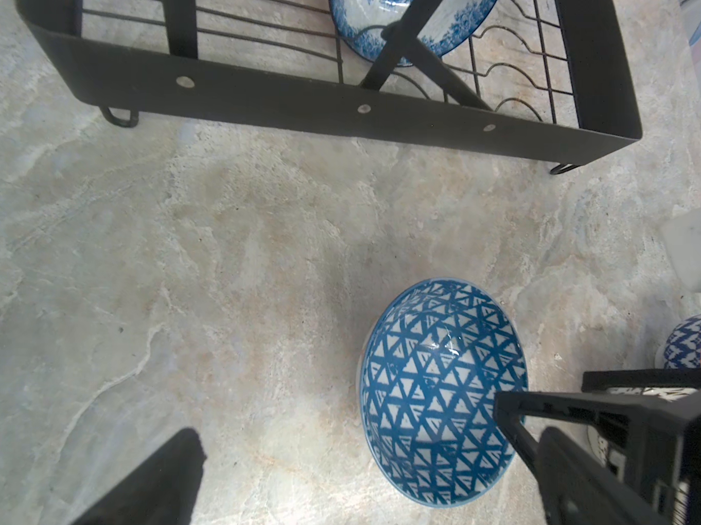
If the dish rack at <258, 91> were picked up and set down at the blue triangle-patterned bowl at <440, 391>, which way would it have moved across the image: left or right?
right

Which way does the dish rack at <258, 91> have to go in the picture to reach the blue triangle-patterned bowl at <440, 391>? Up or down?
down

